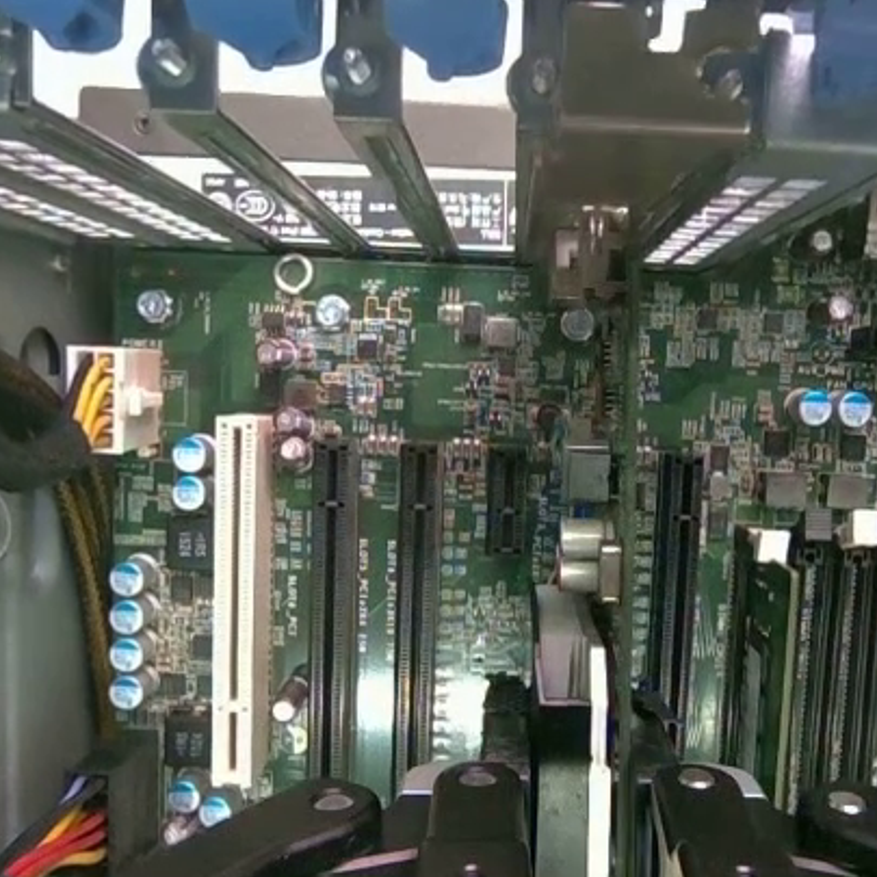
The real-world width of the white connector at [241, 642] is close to 0.5 inches.
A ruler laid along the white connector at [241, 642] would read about 3.4 inches.
